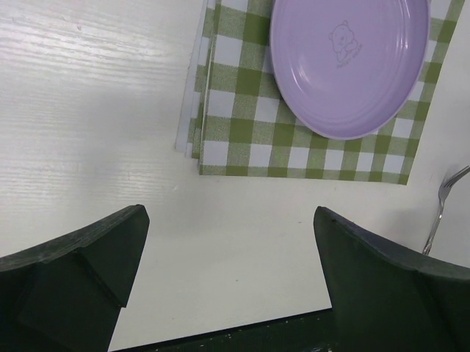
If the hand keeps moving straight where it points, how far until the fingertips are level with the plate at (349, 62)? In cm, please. The plate at (349, 62): 21.5cm.
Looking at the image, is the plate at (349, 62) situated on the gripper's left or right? It's right for the plate at (349, 62).
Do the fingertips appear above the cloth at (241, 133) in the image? No.
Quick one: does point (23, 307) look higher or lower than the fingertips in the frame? In the frame, point (23, 307) appears lower than the fingertips.
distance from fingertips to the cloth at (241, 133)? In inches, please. About 6.1in.
